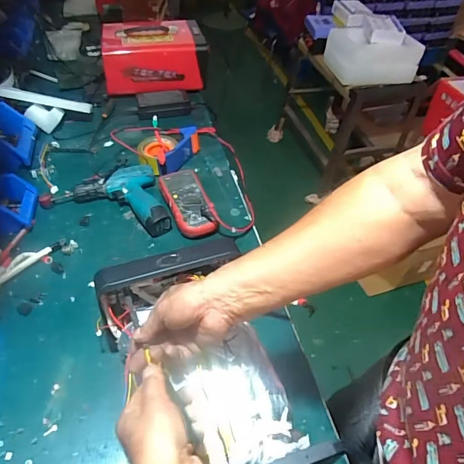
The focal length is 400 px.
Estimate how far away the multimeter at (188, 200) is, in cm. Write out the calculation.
Edges: (173, 172), (204, 237)
Physical size ≈ 15.6 cm
Size in pixels = √((204 − 173)² + (237 − 172)²) = 72 px
Depth = focal length × physical size / size in pixels = 400 × 15.6 / 72 = 86.7 cm
